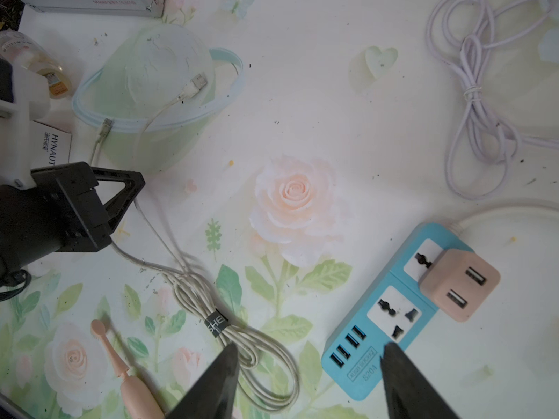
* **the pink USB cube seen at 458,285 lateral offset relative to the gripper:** 4 inches to the right.
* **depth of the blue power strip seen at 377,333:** 8 inches.
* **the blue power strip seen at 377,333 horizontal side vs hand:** Right.
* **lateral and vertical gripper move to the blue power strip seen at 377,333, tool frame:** 2 inches to the right; 4 inches down.
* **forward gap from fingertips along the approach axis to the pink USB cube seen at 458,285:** 2 inches.
